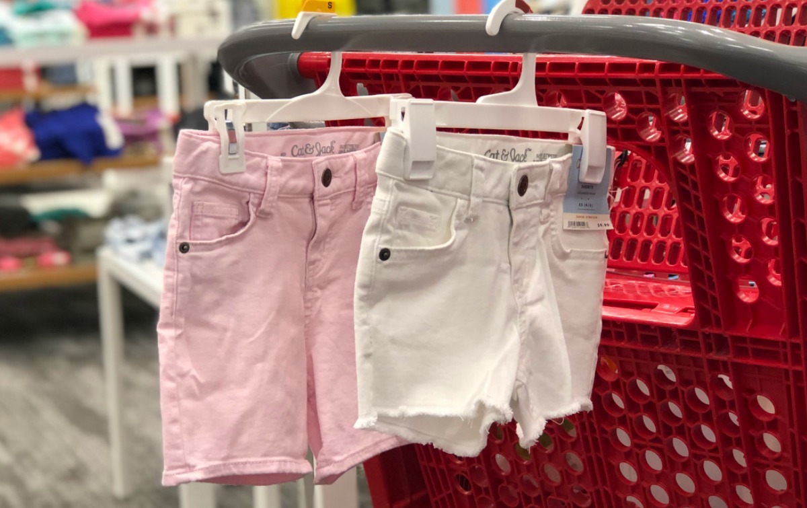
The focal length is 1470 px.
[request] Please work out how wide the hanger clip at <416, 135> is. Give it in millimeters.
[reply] About 27 mm
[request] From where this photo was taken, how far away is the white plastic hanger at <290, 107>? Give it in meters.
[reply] About 1.431 m
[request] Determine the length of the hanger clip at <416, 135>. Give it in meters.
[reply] About 0.068 m
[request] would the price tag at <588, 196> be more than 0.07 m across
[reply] No
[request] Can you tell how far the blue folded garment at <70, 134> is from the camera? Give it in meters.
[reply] About 4.139 m
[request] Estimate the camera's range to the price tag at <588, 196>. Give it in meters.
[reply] About 1.337 m
